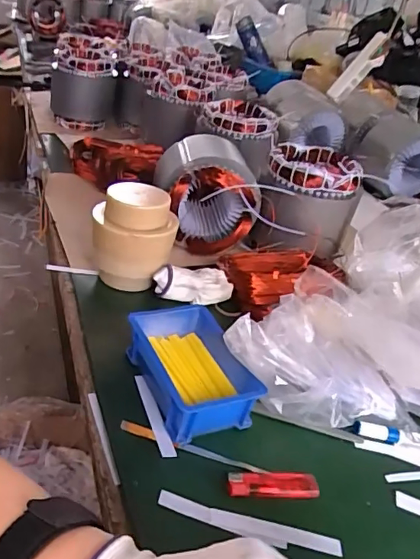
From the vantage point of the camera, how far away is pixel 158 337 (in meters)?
0.575

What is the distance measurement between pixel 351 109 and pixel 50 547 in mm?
1466

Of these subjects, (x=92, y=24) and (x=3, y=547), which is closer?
(x=3, y=547)

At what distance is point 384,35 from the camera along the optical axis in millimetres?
1349

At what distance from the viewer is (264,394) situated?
49.4 centimetres

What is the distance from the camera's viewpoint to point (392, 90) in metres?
1.623

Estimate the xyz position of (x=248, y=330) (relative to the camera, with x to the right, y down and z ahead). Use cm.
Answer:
(3.8, 5.5, 54.6)

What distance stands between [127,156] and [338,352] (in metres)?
0.594

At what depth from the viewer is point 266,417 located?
54.7 cm

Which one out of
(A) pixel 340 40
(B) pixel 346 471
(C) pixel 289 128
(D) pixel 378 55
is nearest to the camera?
(B) pixel 346 471

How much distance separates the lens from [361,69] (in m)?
1.379

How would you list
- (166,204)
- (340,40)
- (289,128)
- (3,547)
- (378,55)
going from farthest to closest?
1. (340,40)
2. (378,55)
3. (289,128)
4. (166,204)
5. (3,547)

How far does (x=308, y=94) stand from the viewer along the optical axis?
132.8 centimetres

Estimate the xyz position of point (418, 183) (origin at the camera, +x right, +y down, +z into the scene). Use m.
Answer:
(0.479, -0.228, 1.265)

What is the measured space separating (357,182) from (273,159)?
0.131 meters

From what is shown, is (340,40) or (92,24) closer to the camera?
(340,40)

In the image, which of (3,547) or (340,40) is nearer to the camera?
(3,547)

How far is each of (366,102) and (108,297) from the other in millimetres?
1057

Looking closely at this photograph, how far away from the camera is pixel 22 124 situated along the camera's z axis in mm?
2527

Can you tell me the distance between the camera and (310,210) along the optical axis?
0.800 m

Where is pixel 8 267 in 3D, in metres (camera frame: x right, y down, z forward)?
(-0.883, -0.057, 2.047)

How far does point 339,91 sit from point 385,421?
42.92 inches

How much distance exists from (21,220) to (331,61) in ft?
5.122
